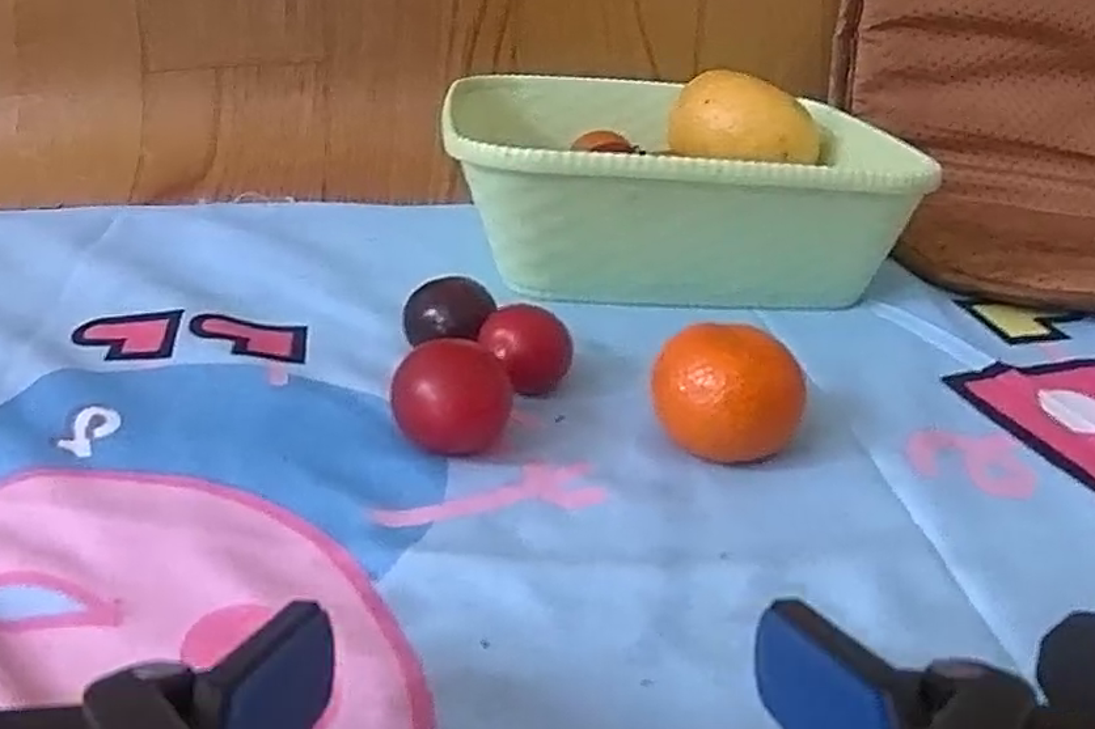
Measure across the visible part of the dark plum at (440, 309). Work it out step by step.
Physical size ≈ 2.7 cm
Edge pixels: (402, 315), (494, 303)
Size in the image = √((494 − 402)² + (315 − 303)²) = 93 px
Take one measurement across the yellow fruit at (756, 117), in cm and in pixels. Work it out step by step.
Physical size ≈ 6.2 cm
Edge pixels: (669, 112), (816, 121)
Size in the image = √((816 − 669)² + (121 − 112)²) = 147 px
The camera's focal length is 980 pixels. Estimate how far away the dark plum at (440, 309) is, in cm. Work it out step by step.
Depth = focal length × physical size / size in the image = 980 × 2.7 / 93 = 28.5 cm
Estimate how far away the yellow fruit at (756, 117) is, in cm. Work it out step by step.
Depth = focal length × physical size / size in the image = 980 × 6.2 / 147 = 41.3 cm
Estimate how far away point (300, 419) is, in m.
0.246
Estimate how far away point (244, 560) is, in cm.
19.8
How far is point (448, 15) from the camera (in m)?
0.424
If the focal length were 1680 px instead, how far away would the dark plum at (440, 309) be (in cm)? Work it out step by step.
Depth = focal length × physical size / size in the image = 1680 × 2.7 / 93 = 48.8 cm
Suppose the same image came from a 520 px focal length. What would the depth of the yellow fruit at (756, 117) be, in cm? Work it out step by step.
Depth = focal length × physical size / size in the image = 520 × 6.2 / 147 = 21.9 cm
